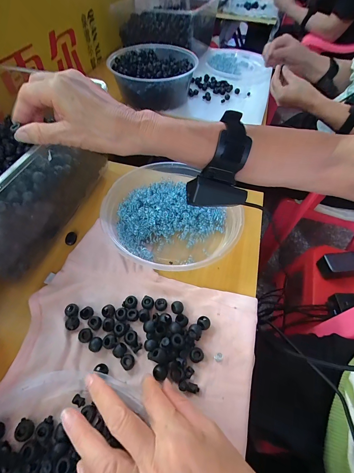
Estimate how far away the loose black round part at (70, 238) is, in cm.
35.1
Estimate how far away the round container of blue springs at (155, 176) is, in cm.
36.8
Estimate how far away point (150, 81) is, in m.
0.62
